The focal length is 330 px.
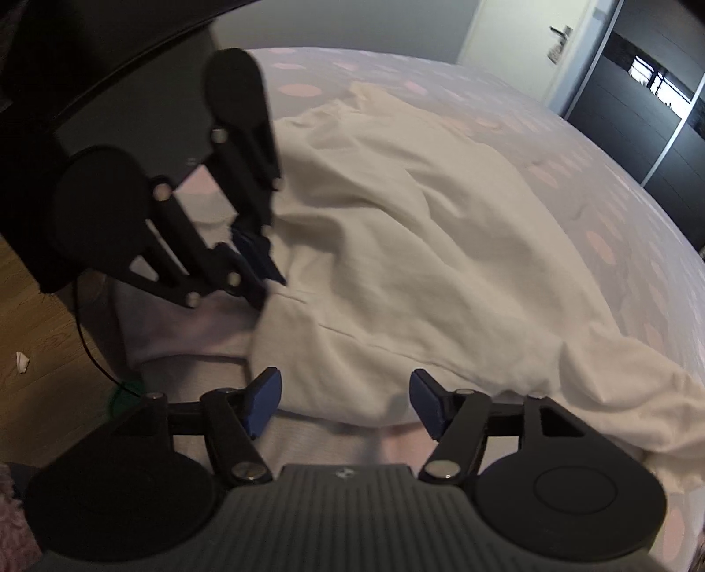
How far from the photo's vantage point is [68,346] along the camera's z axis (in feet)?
2.244

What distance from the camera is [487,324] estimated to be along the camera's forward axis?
0.190 m

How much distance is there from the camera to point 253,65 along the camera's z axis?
0.125 m

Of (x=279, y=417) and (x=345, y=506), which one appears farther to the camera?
(x=279, y=417)

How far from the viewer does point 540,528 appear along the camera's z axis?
1.44 inches

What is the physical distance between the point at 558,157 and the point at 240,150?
78.2cm

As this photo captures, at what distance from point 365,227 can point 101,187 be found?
0.528 ft

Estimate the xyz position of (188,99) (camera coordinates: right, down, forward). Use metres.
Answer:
(-0.062, -0.078, 0.102)

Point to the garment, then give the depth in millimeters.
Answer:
[418, 246], 207 millimeters

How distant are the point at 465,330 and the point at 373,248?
3.02 inches

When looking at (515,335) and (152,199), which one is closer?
(152,199)

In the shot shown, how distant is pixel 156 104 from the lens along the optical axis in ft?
0.291

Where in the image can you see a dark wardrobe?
[639,88]

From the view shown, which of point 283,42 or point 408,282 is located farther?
point 283,42

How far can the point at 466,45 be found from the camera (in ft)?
6.516

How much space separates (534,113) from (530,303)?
1.064 m

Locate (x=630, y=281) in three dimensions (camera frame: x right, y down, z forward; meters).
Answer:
(0.444, -0.025, 0.375)

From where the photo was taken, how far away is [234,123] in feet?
0.443

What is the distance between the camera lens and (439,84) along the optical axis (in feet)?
2.379
